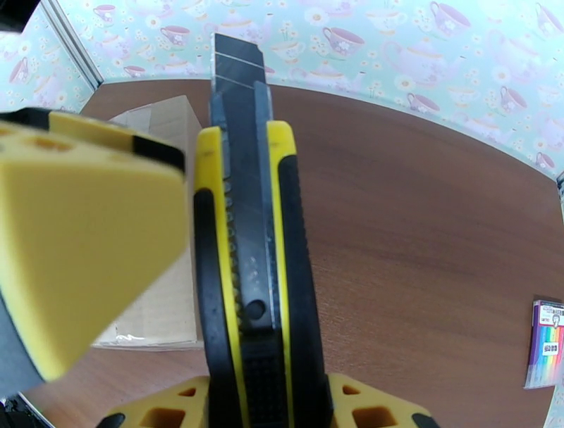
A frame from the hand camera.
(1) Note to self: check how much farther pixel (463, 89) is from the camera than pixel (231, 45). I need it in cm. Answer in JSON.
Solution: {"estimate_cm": 29.0}
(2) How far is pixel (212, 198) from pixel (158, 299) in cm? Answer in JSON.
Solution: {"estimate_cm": 14.4}
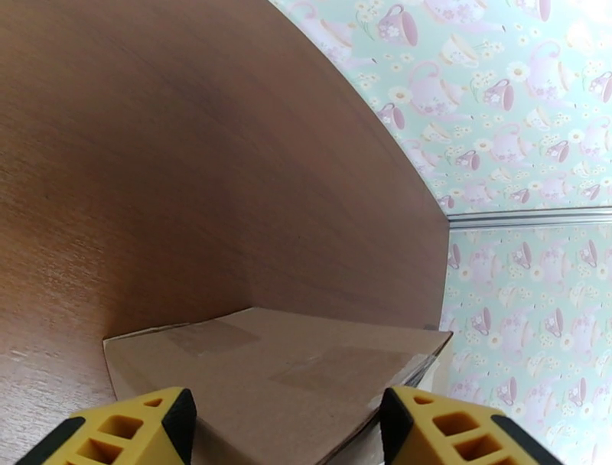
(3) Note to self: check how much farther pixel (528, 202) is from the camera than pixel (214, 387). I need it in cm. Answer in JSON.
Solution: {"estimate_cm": 47.6}
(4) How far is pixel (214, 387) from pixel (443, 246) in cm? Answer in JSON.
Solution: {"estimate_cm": 66.9}
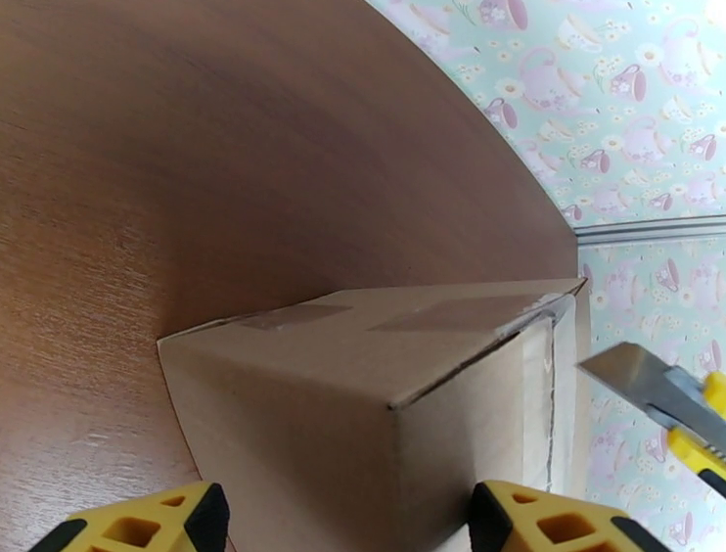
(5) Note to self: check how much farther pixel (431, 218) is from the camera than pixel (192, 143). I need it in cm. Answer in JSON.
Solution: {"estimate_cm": 15.7}
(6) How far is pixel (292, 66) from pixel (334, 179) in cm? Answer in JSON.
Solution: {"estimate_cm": 9.0}
